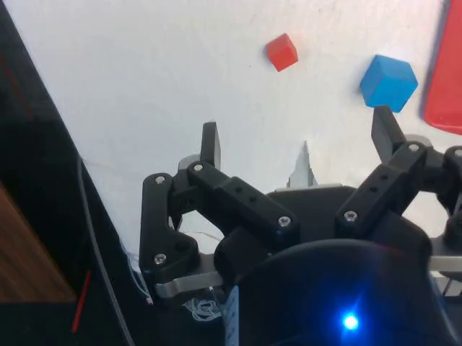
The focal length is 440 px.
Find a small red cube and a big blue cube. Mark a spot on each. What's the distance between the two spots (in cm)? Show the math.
Small red cube: at (282, 52), depth: about 54.9 cm
Big blue cube: at (389, 82), depth: about 55.0 cm
Difference in the image plane: about 13.8 cm
Depth difference = 55.0 - 54.9 = 0.1 cm
Straight-line distance = sqrt(difference in the image plane^2 + depth difference^2) = sqrt(13.8^2 + 0.1^2) = 13.8 cm
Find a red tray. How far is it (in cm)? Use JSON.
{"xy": [446, 79], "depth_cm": 60.2}
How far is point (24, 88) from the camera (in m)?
1.48
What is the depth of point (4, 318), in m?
1.18
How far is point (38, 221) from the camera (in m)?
1.48
